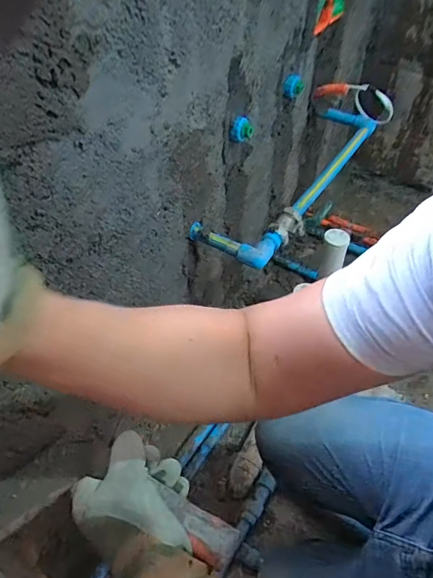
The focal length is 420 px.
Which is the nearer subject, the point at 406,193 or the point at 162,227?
the point at 162,227

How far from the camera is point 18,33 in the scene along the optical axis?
0.354 m

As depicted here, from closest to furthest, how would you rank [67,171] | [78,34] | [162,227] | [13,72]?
[13,72] → [78,34] → [67,171] → [162,227]

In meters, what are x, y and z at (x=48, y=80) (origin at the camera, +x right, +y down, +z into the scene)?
(-0.159, -0.196, 0.396)

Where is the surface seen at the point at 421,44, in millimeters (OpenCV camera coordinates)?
(533, -636, 1091)

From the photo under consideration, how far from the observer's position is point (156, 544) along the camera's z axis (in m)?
0.321

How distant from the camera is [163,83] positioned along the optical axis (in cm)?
54.5

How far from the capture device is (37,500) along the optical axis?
0.369 meters

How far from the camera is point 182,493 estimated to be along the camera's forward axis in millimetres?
379

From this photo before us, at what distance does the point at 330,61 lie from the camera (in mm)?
1106

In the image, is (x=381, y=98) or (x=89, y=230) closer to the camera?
(x=89, y=230)

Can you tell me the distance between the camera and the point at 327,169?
857 millimetres

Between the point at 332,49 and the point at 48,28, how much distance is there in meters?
0.909

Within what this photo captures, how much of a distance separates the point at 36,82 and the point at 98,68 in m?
0.083

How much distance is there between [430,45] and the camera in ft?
3.616

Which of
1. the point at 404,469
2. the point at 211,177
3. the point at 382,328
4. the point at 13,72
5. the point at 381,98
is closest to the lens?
the point at 382,328

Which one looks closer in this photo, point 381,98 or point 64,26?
point 64,26

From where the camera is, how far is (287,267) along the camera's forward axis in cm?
120.4

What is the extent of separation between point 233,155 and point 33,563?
77.2cm

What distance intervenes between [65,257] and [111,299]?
0.137 metres

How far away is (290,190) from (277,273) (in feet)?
0.760

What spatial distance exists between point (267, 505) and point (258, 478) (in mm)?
50

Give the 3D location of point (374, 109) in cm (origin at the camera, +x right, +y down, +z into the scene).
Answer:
(40.6, -46.1, 107.5)
